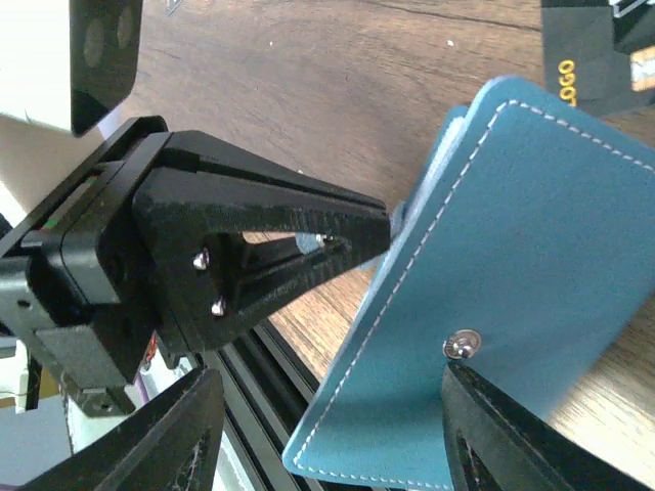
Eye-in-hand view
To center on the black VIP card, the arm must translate right.
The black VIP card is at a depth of 0.12 metres.
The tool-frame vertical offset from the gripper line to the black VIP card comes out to 0.08 metres up.
